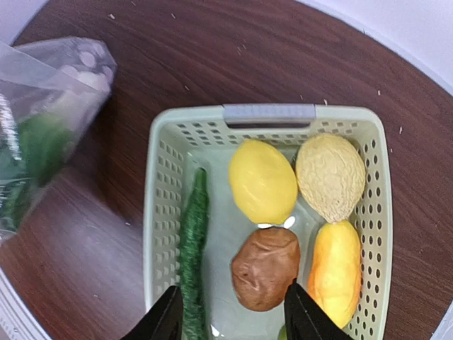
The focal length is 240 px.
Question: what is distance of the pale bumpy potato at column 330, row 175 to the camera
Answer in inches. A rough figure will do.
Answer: 8 in

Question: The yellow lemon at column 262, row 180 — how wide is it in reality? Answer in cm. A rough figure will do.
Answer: 6 cm

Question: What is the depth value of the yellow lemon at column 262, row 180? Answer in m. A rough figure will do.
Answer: 0.21 m

